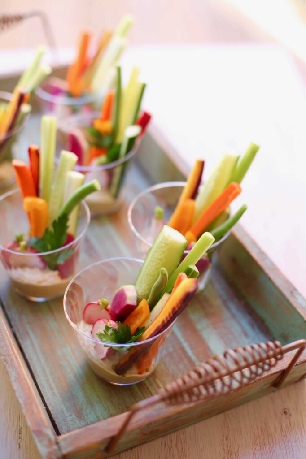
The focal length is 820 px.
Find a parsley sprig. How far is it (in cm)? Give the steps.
Pixel: (54, 243)
Opposite edges: (49, 268), (61, 215)
Apparent size = sqrt((61 - 49)^2 + (268 - 215)^2) = 54 px
Physical size ≈ 4.1 cm
Distance = focal length * physical size / apparent size = 820 * 4.1 / 54 = 62.3 cm
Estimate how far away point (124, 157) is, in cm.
69.2
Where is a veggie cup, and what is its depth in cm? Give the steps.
Pixel: (98, 348)
Opposite edges: (91, 264), (131, 383)
Apparent size = sqrt((131 - 91)^2 + (383 - 264)^2) = 126 px
Physical size ≈ 8.7 cm
Distance = focal length * physical size / apparent size = 820 * 8.7 / 126 = 56.6 cm
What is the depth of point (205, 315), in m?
0.632
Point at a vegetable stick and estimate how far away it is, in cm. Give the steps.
Pixel: (160, 322)
Opposite edges: (117, 374), (196, 279)
Apparent size = sqrt((196 - 117)^2 + (374 - 279)^2) = 124 px
Physical size ≈ 7.8 cm
Distance = focal length * physical size / apparent size = 820 * 7.8 / 124 = 51.6 cm
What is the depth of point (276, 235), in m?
0.685
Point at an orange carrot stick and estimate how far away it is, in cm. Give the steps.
Pixel: (215, 209)
Opposite edges: (187, 240), (238, 184)
Apparent size = sqrt((238 - 187)^2 + (240 - 184)^2) = 76 px
Physical size ≈ 5.6 cm
Distance = focal length * physical size / apparent size = 820 * 5.6 / 76 = 60.4 cm
